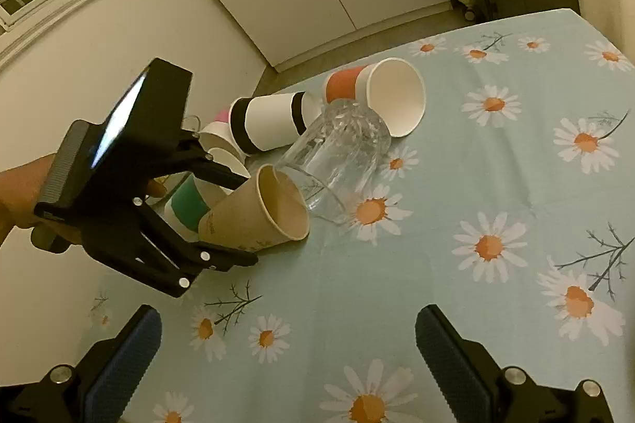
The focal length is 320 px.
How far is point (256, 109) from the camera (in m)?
0.344
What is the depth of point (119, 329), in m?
0.375
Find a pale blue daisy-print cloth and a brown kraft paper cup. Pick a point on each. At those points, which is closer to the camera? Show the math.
Pale blue daisy-print cloth: pixel (510, 213), depth ≈ 18.4 cm
Brown kraft paper cup: pixel (264, 213), depth ≈ 24.3 cm
Depths: 18.4 < 24.3
Closer: pale blue daisy-print cloth
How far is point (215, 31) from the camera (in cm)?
129.4
